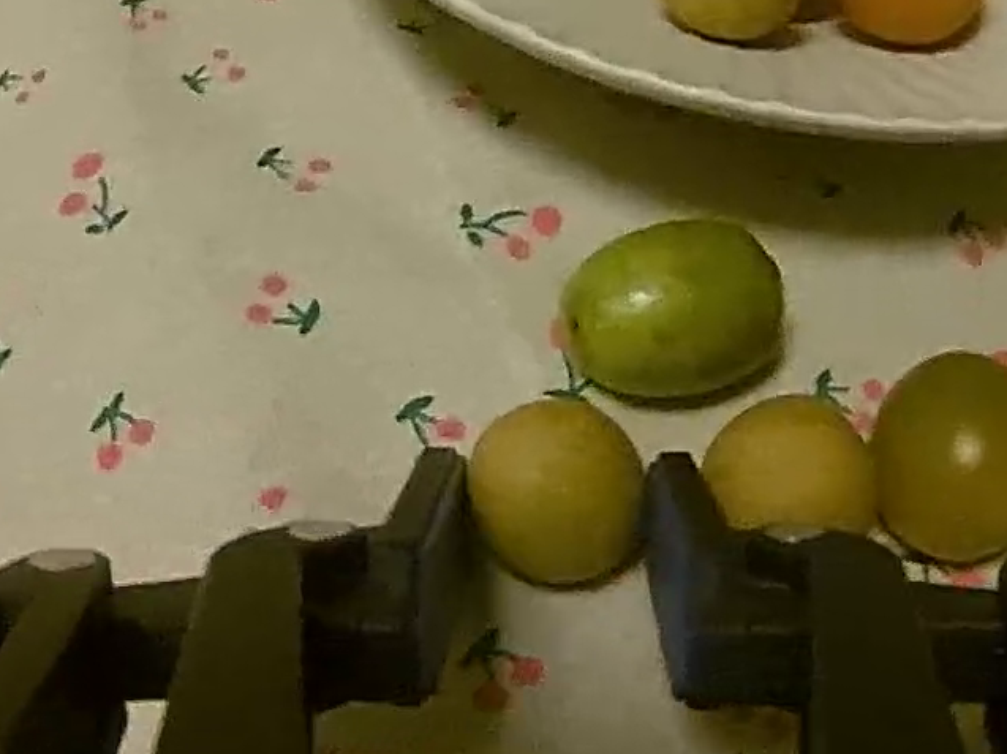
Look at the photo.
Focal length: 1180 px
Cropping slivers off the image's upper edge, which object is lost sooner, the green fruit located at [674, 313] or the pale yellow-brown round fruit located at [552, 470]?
the green fruit
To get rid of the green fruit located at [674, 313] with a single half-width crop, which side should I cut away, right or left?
right
